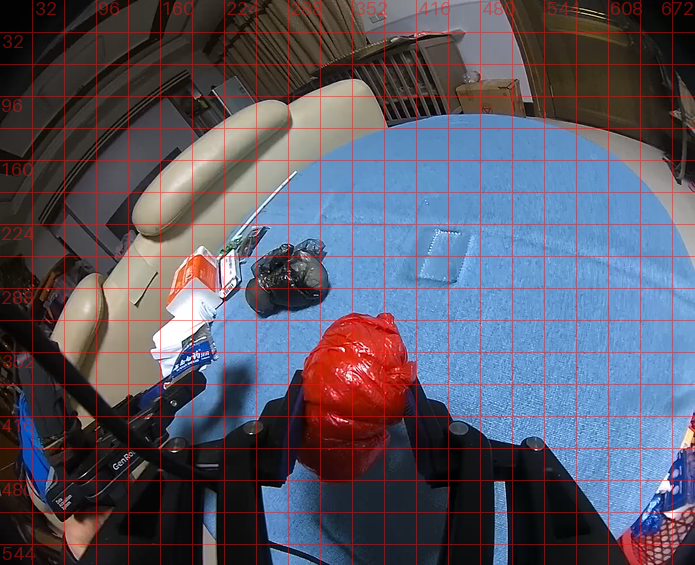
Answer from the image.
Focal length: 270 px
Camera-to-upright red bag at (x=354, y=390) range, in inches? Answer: Roughly 3.8 in.
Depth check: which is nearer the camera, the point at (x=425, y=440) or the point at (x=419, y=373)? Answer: The point at (x=425, y=440) is closest.
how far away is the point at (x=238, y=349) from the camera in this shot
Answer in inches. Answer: 13.0 in from the camera.
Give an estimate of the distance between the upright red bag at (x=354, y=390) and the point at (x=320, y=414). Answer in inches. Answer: Close to 0.7 in.
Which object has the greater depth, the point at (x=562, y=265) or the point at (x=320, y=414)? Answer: The more distant is the point at (x=562, y=265).
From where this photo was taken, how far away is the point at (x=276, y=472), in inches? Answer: About 2.5 in from the camera.
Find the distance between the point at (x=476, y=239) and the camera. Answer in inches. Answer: About 10.1 in.
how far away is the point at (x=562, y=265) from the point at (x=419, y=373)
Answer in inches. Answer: It's about 6.8 in.
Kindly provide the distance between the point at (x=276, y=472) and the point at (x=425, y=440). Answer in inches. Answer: About 1.8 in apart.
